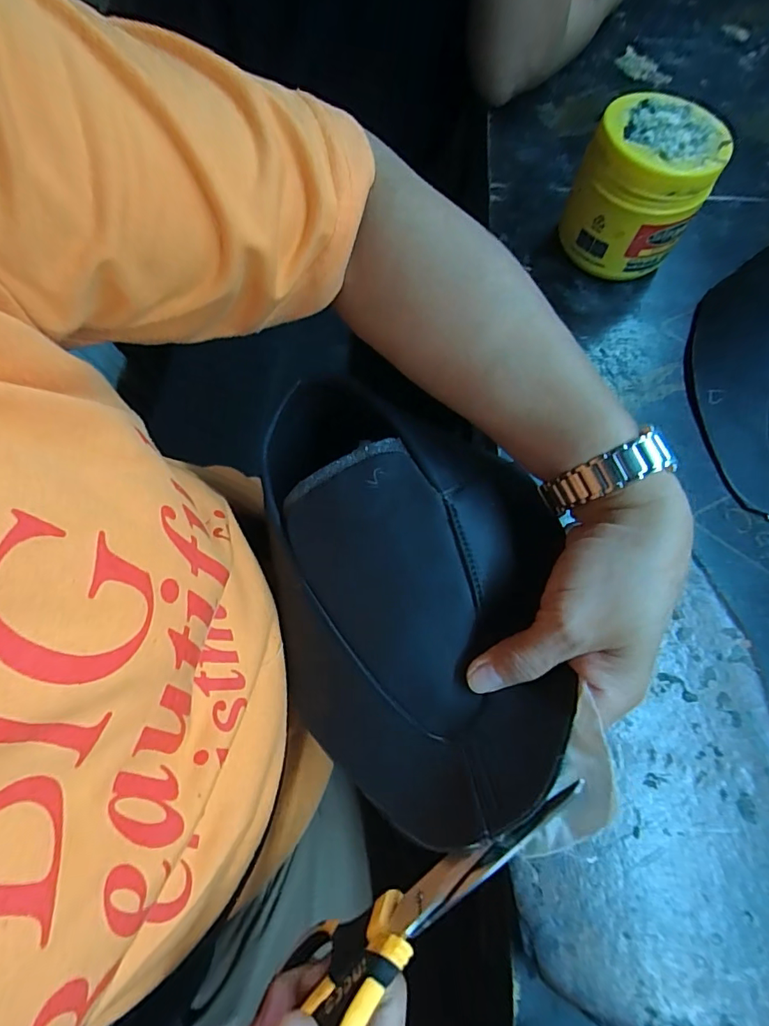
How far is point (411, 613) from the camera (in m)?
0.229
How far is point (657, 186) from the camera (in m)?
0.332
